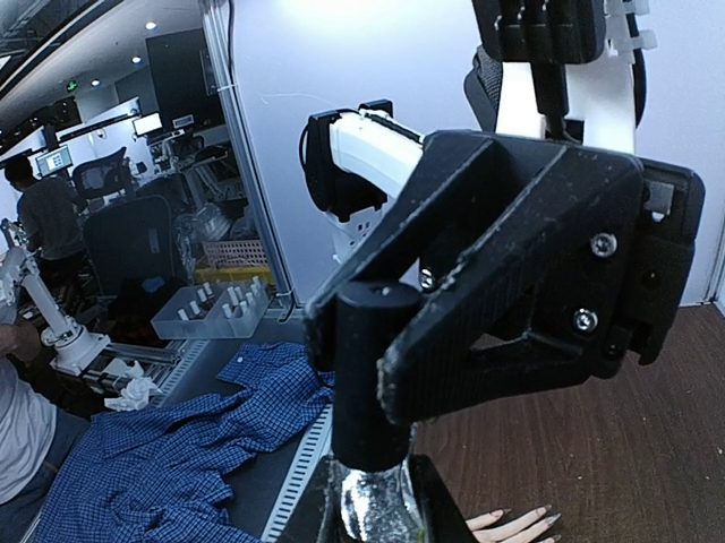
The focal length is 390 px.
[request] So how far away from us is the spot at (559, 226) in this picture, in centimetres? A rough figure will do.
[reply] 7 cm
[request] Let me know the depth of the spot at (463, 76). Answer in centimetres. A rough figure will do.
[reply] 59 cm
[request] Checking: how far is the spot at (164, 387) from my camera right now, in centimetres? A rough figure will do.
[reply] 71 cm
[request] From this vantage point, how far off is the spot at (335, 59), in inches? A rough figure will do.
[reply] 24 in
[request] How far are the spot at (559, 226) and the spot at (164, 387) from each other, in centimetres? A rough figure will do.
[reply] 84 cm
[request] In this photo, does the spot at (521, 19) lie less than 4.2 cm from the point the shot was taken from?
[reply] no
